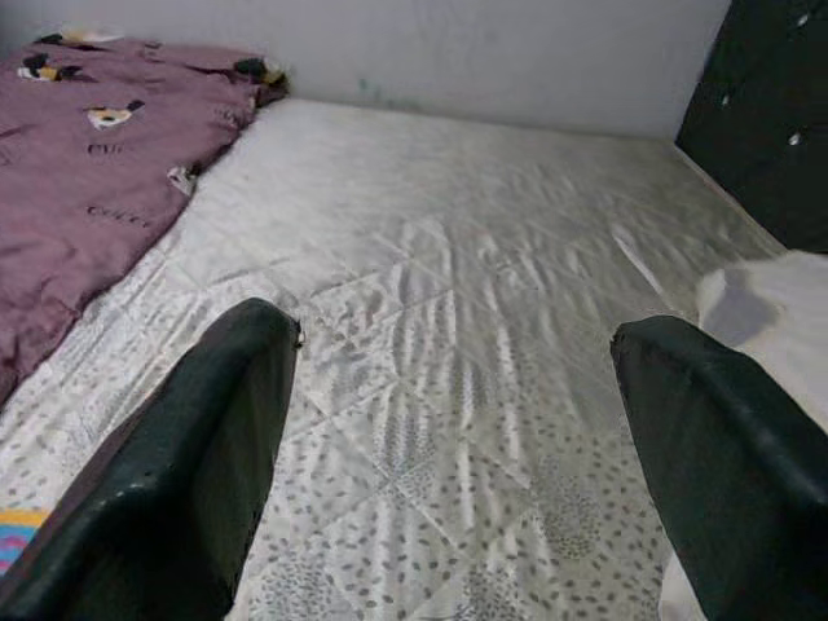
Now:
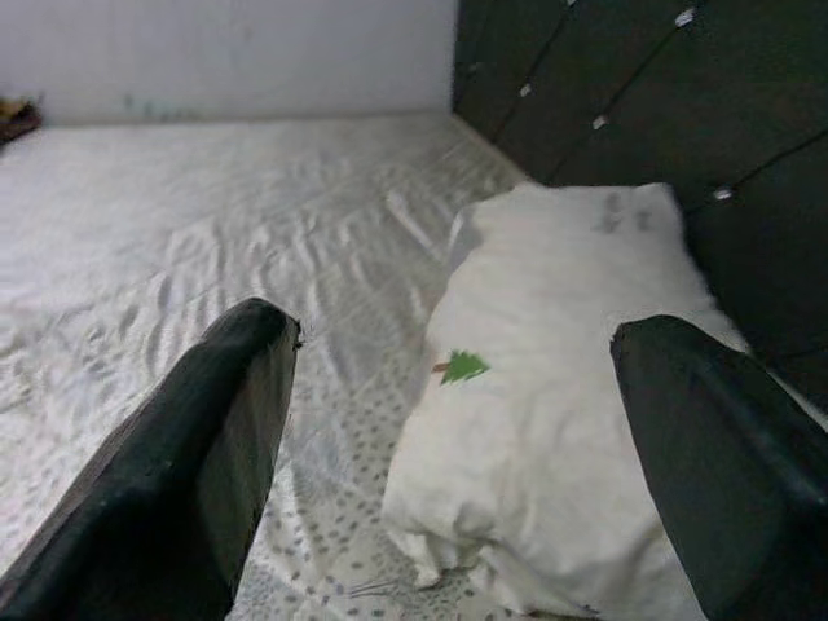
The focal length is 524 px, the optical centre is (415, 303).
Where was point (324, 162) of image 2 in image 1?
[544, 177]
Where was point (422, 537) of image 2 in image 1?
out of view
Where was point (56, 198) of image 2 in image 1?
[301, 168]
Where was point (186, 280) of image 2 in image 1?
[423, 276]
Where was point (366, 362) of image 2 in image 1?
[607, 411]
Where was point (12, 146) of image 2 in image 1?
[263, 111]
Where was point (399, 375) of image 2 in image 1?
hidden
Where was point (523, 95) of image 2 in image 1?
[791, 144]
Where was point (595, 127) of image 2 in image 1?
out of view
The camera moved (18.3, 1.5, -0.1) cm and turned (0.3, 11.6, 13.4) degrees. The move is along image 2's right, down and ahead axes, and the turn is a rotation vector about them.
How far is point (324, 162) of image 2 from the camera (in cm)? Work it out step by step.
In image 1: (544, 177)
Lens distortion: small
Without the rotation = (544, 177) rotated by (-0.3, -11.6, -13.4) degrees = (405, 169)
Parallax in x = 405 − 324 = 81 px
Pixels from centre = 405 − 415 = -10 px
Depth = (focal length × move right − pixels from centre × move ahead) ÷ parallax = (524 × 18.3 − (-10) × (-0.1)) ÷ 81 = (9589.2 − 1) ÷ 81 = 9588.2 ÷ 81 = 118.4 cm
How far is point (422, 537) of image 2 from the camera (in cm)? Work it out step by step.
In image 1: out of view, so can't triangulate
Estimated depth ≈ 42.8 cm
